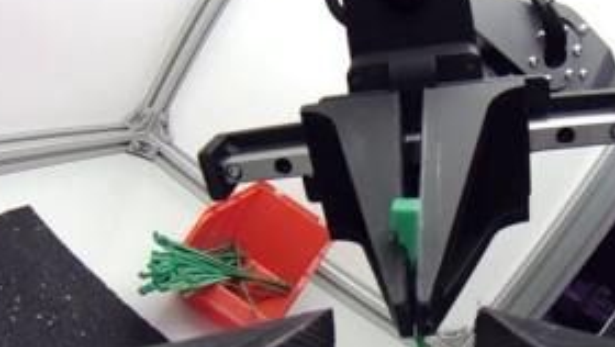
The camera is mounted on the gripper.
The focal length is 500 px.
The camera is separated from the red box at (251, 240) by 30.1 in.
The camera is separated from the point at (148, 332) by 19.6 in.
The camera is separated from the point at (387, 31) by 6.8 in.
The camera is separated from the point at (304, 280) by 22.4 in.
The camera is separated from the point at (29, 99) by 24.6 in.
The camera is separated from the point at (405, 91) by 6.5 in.
